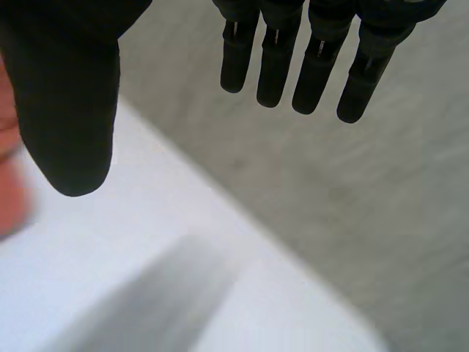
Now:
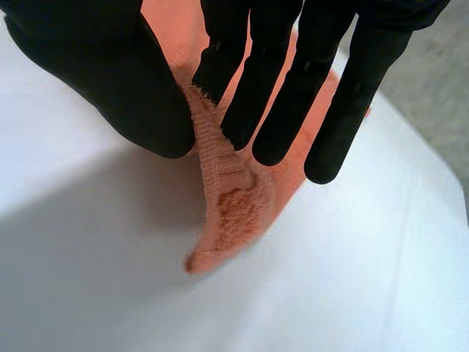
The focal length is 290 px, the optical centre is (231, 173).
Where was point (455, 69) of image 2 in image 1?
[346, 238]
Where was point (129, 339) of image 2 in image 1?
out of view
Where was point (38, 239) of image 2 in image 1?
out of view
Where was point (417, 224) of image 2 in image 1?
out of view
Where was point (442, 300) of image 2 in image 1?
out of view
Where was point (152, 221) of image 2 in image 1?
out of view
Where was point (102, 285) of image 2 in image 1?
out of view
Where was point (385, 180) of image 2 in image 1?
out of view
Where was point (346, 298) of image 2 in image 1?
out of view
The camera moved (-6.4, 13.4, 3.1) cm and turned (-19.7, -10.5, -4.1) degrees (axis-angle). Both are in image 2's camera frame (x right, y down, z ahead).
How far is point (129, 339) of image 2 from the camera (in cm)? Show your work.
In image 1: out of view, so can't triangulate
Estimated depth ≈ 12.3 cm
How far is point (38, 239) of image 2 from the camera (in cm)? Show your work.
In image 1: out of view, so can't triangulate
Estimated depth ≈ 12.3 cm
